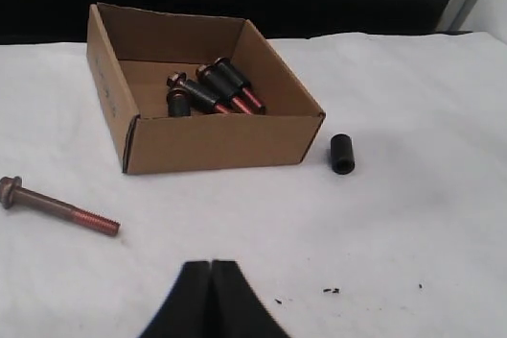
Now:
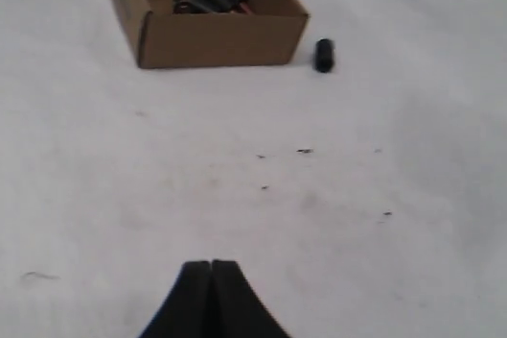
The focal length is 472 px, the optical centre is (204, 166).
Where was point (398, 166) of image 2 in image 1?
[440, 308]
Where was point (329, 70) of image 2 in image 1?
[348, 172]
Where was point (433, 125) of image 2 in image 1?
[473, 244]
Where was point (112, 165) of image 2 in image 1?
[79, 328]
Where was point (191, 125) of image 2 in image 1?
[184, 257]
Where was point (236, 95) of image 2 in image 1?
[240, 210]
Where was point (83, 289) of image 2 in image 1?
out of view
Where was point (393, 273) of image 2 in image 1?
out of view
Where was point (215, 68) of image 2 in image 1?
[214, 173]
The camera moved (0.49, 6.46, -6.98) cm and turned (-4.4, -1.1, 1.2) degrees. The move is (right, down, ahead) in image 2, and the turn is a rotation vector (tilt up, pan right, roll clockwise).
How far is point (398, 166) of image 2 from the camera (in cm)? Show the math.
Same point in image 1: (440, 308)
Lens distortion: small
Without the rotation = (440, 308) rotated by (4.4, 1.1, -1.2) degrees = (449, 266)
Disparity in y = 266 - 166 = 100 px
Pixels from centre = 266 - 166 = 100 px
Depth = (focal length × move down - pixels from centre × move ahead) / disparity = (472 × 6.46 - 100 × (-6.98)) / 100 = (3049.12 - (-698)) / 100 = 3747.12 / 100 = 37.5 cm
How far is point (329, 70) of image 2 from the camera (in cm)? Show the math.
Same point in image 1: (348, 172)
Lens distortion: small
Without the rotation = (348, 172) rotated by (4.4, 1.1, -1.2) degrees = (358, 132)
Disparity in y = 132 - 70 = 62 px
Pixels from centre = 132 - 166 = -34 px
Depth = (focal length × move down - pixels from centre × move ahead) / disparity = (472 × 6.46 - (-34) × (-6.98)) / 62 = (3049.12 - 237.32) / 62 = 2811.8 / 62 = 45.4 cm
